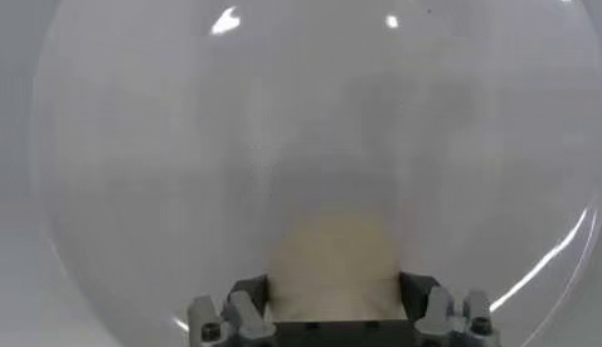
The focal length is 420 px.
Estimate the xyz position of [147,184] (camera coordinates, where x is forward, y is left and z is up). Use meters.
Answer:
(0.244, 0.088, -0.007)

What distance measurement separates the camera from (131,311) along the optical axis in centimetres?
23.3

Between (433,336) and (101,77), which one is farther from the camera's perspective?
(101,77)

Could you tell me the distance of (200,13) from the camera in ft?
0.819

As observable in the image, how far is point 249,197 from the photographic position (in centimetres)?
24.7

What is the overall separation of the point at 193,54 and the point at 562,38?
215mm

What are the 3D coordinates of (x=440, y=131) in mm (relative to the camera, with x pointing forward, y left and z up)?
(247, -84, 25)

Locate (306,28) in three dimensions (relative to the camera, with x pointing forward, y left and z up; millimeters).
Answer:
(252, -4, 86)

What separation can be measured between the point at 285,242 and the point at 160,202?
3.01 inches

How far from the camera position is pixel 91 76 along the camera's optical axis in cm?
23.6

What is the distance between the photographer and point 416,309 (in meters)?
0.203

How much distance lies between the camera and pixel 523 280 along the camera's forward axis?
0.237 m

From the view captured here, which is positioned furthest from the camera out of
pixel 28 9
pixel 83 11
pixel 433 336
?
pixel 28 9

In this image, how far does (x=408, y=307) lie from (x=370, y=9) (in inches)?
6.84

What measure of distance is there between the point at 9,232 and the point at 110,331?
0.087 metres

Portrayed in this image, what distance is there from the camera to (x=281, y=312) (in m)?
0.224

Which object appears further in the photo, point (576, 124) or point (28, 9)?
point (28, 9)

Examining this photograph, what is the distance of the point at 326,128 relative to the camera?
0.249 metres

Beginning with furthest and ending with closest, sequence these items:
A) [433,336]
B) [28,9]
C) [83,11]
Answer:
[28,9] > [83,11] > [433,336]

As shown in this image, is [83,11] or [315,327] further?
[83,11]

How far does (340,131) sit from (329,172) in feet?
0.082

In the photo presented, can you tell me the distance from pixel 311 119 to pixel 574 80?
156 millimetres

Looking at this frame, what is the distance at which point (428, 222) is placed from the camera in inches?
9.55
